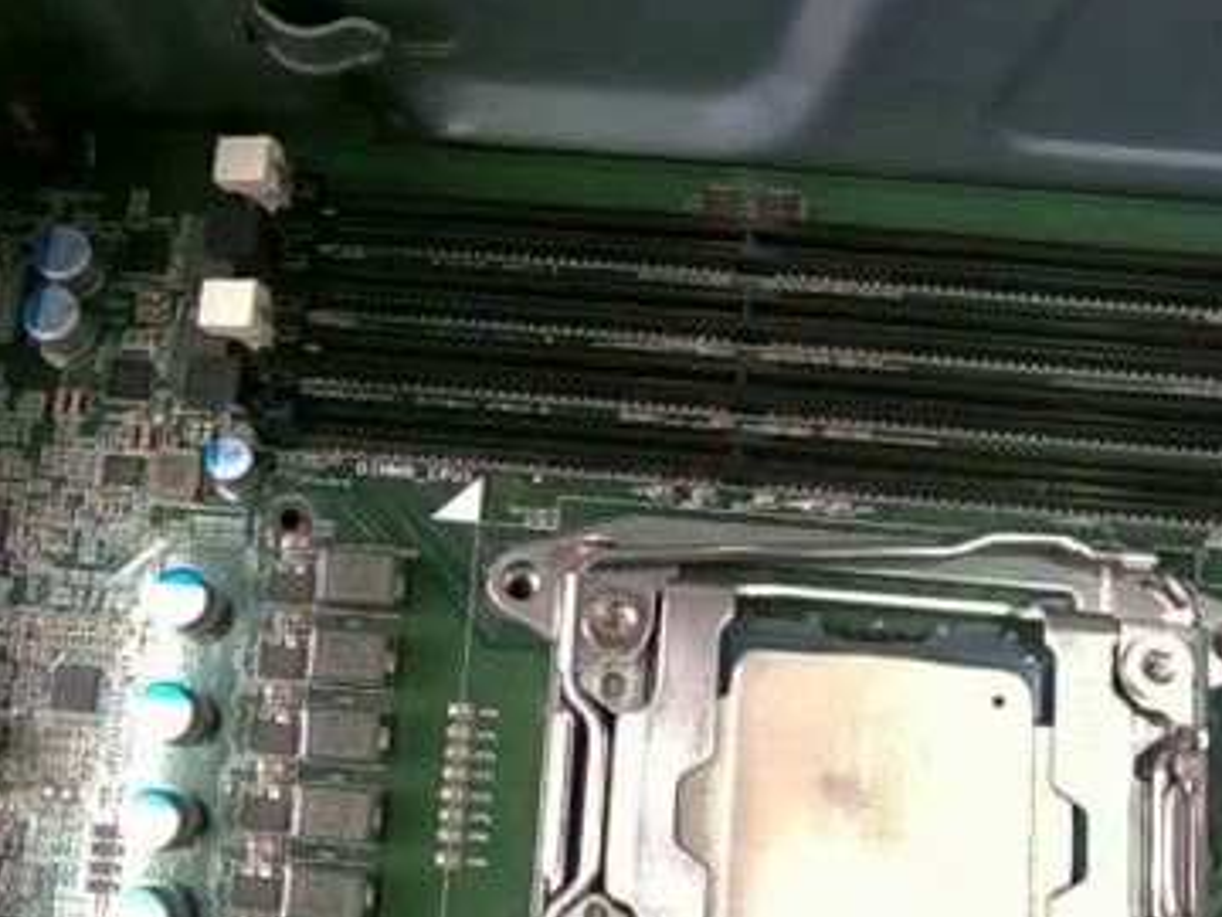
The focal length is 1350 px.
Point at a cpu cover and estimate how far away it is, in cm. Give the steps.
Position in the image: (660, 748)
Edge pixels: (543, 813), (1207, 843)
Apparent size = √((1207 − 543)² + (843 − 813)²) = 665 px
Actual size ≈ 8.3 cm
Distance from the camera = focal length × actual size / apparent size = 1350 × 8.3 / 665 = 16.8 cm
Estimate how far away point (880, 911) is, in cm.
16.5
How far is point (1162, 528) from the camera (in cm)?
17.9
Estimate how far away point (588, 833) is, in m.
0.171
